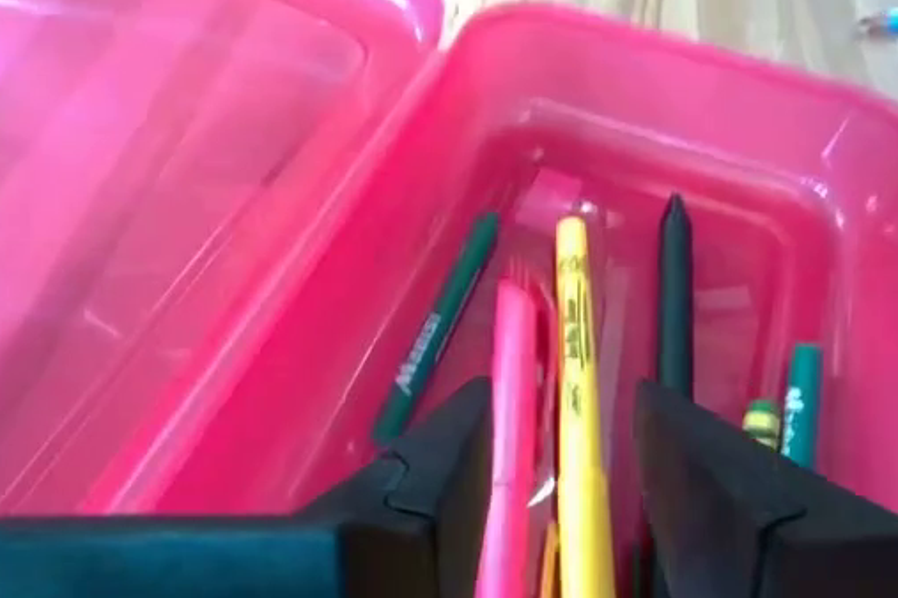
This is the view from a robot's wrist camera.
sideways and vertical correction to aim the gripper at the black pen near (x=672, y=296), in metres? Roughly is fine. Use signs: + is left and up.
-0.03, 0.01
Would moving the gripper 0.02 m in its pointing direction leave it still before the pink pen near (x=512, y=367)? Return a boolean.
True
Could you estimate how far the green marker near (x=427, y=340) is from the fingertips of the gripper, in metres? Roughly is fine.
0.05
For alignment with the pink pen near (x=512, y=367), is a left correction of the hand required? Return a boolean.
True
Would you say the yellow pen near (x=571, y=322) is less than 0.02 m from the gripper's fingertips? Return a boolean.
False
